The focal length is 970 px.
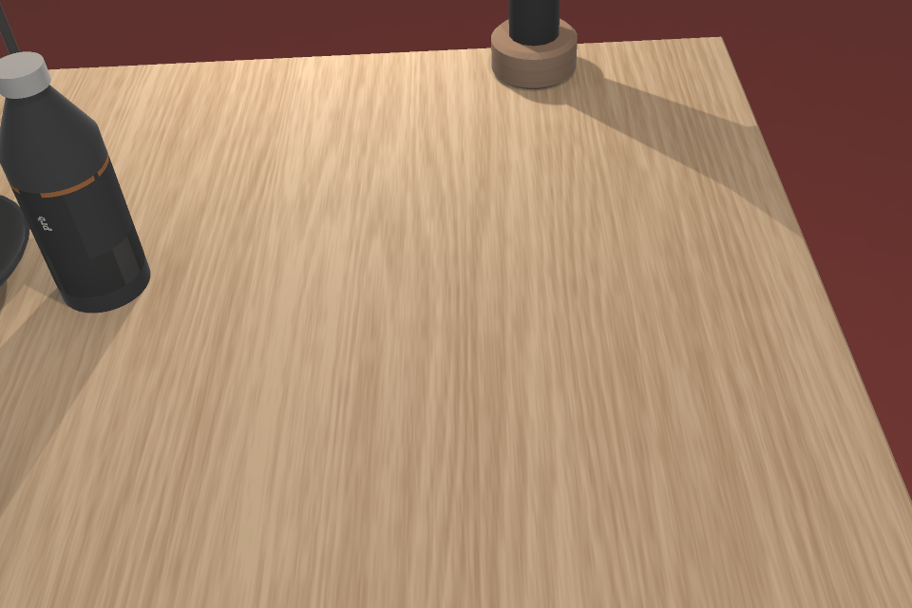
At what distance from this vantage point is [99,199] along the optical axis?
2.010ft

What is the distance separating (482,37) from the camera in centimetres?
246.9

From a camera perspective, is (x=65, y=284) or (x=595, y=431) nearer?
(x=595, y=431)

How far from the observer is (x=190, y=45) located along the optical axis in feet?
8.242

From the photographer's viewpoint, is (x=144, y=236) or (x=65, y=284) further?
(x=144, y=236)

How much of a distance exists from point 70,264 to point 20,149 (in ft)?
0.284

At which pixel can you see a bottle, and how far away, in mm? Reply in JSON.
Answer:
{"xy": [67, 190], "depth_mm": 594}

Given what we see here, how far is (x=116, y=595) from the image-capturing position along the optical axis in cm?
51.0

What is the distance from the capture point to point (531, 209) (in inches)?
28.35

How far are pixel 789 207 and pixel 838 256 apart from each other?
1.216m

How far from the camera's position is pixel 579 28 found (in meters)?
2.476

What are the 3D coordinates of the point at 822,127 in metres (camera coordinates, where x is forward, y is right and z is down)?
(2.122, 0.798, -0.384)

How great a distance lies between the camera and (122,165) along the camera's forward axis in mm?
785

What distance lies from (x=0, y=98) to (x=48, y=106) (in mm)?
342

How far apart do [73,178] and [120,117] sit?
0.866 ft

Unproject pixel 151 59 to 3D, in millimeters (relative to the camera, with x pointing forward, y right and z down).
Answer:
(2470, -772, -620)

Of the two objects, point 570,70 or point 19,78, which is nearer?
point 19,78

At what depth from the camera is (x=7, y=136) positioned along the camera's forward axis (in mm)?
578
